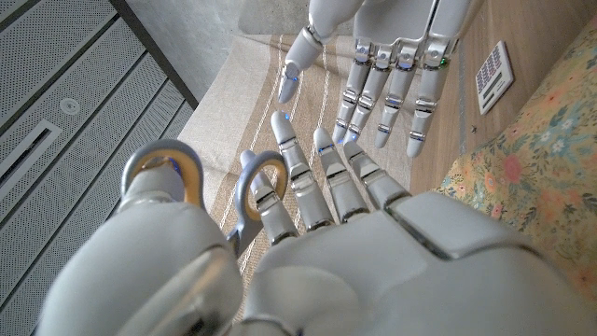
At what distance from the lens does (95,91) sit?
3.600ft

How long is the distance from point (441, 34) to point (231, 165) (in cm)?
64.4

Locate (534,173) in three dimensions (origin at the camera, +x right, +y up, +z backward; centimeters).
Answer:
(18.6, 0.0, -16.0)

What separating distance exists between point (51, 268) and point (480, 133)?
1746 mm

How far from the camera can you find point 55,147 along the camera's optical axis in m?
0.996

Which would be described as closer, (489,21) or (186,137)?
(489,21)

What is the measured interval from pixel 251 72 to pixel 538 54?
2.840ft

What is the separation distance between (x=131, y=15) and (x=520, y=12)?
64.41 inches

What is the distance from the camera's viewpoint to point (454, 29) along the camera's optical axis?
159 mm

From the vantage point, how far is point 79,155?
1080mm

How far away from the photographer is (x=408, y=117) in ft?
2.343

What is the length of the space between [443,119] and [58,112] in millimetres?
1552

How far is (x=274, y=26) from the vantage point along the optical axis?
3.233 feet

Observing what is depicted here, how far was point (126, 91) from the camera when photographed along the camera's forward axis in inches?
48.38

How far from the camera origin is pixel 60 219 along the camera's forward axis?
3.446 feet

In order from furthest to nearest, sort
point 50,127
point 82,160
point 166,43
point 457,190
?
1. point 166,43
2. point 82,160
3. point 50,127
4. point 457,190

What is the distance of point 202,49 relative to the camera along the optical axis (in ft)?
4.095

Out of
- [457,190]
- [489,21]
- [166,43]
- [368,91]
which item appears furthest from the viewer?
[166,43]

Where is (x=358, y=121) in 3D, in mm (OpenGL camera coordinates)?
(78, 56, -248)

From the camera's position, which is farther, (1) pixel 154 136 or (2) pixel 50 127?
(1) pixel 154 136

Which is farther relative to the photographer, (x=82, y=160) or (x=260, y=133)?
(x=82, y=160)

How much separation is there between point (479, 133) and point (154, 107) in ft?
5.507

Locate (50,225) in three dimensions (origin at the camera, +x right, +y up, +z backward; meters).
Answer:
(-1.197, -0.237, -1.023)
